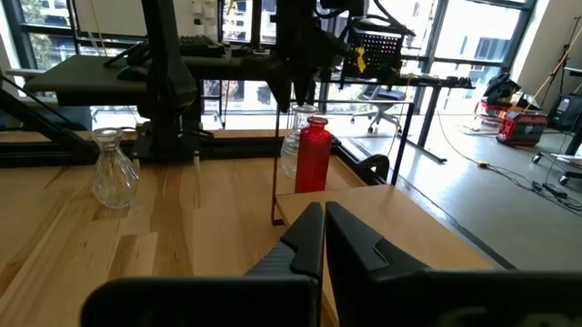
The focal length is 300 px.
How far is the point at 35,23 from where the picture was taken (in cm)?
279.0

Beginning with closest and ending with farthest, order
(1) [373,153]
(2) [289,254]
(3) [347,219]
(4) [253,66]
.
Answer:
(2) [289,254] → (3) [347,219] → (4) [253,66] → (1) [373,153]

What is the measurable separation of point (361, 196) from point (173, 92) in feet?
1.191

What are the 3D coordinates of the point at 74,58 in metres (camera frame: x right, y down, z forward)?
(-0.863, -0.407, 1.131)

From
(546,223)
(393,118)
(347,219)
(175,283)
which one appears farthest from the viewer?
(393,118)

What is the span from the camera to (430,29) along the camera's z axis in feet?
12.632

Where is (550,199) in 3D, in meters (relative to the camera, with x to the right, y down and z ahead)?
(2.178, 0.307, 2.515)

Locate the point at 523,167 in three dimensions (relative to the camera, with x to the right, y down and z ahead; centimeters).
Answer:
(241.9, 4.1, 313.1)

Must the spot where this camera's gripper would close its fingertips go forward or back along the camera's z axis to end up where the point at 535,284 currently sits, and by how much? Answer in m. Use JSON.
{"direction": "back", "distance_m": 0.074}

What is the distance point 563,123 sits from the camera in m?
4.303

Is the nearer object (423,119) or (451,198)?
(451,198)

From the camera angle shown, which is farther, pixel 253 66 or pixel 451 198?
pixel 451 198

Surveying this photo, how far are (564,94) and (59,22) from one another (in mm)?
6465

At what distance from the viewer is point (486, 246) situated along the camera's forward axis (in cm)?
184.4

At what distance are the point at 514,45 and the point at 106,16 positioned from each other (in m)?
5.129

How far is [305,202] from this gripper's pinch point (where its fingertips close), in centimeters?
30.3

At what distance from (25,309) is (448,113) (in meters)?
4.896

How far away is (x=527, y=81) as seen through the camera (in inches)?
171.36

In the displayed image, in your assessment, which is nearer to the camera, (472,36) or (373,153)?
(373,153)

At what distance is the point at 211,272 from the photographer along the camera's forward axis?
0.339 meters

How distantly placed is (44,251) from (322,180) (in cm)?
38.3

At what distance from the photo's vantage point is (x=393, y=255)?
0.065 metres

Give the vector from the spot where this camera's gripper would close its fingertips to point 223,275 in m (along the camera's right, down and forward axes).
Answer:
(-0.097, 0.113, 0.236)

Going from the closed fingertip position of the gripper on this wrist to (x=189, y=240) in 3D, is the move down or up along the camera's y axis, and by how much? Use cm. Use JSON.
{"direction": "down", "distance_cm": 8.1}

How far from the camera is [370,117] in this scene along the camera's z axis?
396.0cm

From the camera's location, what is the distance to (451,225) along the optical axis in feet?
6.625

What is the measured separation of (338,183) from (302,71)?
22.5 centimetres
